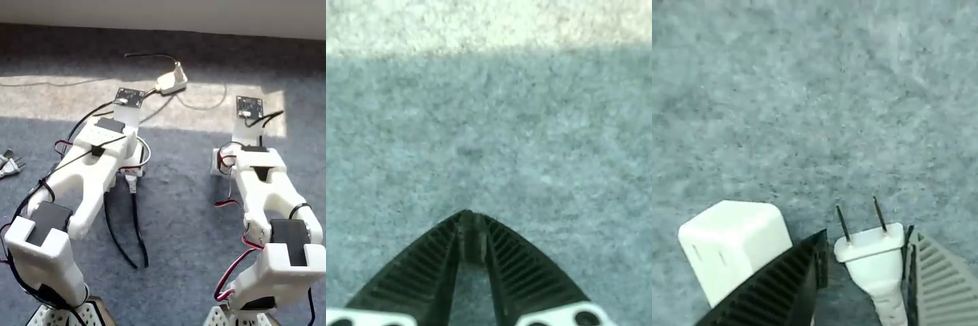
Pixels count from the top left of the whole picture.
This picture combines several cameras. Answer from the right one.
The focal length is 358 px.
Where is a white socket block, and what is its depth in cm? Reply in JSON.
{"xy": [732, 241], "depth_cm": 10.4}
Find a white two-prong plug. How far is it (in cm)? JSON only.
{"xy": [873, 261], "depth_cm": 11.9}
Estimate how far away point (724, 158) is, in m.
0.120
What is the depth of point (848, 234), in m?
0.128
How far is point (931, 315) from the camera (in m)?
0.086
